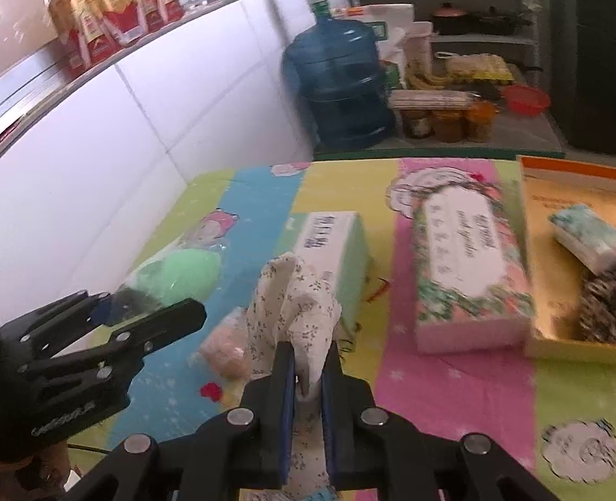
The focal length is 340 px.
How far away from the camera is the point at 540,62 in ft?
4.428

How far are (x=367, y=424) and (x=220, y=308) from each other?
29.7 centimetres

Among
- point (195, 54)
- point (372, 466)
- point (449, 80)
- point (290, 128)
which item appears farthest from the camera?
point (449, 80)

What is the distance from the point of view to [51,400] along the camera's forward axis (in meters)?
0.098

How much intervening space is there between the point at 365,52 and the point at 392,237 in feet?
2.397

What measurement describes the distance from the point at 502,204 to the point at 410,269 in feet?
0.348

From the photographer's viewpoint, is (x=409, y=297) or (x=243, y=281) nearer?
(x=409, y=297)

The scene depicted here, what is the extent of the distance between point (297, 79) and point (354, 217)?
857 mm

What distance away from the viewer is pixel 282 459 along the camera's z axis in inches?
2.54

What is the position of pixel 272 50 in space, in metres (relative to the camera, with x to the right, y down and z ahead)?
(-0.100, -0.562, 0.817)

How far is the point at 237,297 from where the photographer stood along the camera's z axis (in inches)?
13.71

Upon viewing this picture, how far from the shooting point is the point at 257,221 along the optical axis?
0.424 meters

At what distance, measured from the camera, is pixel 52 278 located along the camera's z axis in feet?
1.140

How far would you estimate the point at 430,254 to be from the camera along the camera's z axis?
238 millimetres

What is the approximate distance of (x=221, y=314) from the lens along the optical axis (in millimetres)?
340

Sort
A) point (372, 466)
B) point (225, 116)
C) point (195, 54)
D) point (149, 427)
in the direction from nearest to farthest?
point (372, 466)
point (149, 427)
point (195, 54)
point (225, 116)

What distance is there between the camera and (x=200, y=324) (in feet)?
0.570

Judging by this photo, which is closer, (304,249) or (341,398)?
(341,398)

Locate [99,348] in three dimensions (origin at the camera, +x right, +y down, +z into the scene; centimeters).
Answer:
(-9.7, 4.4, 12.9)

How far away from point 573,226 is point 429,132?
797 millimetres

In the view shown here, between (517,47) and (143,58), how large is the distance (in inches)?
78.63

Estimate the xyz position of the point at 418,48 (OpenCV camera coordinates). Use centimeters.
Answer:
(44.3, -81.8, 112.7)

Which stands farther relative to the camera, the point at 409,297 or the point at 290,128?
the point at 290,128
